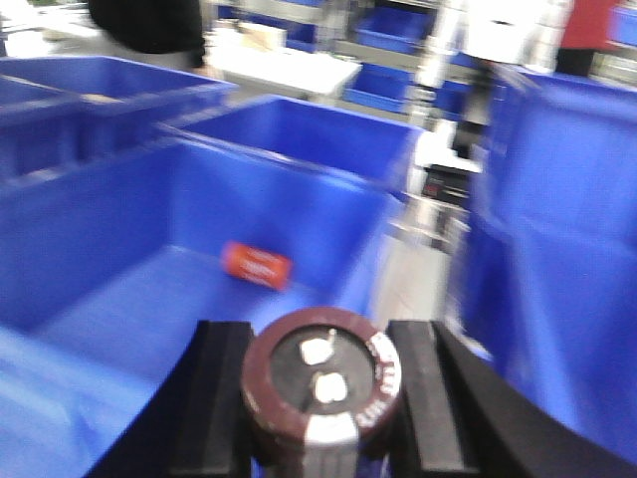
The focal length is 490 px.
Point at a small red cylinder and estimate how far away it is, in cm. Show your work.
Location: (257, 266)
Endpoints: (250, 282), (261, 249)
Apparent size = √((261 - 250)² + (282 - 249)²) = 35 px
Physical size ≈ 4.5 cm
Distance from the camera = focal length · physical size / apparent size = 490 · 4.5 / 35 = 63.0 cm
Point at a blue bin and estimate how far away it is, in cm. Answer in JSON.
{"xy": [129, 289], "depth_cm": 56.8}
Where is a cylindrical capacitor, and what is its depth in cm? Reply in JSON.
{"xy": [320, 383], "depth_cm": 8.3}
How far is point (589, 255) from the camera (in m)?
0.54
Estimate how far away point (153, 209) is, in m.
0.61
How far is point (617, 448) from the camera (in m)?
0.50
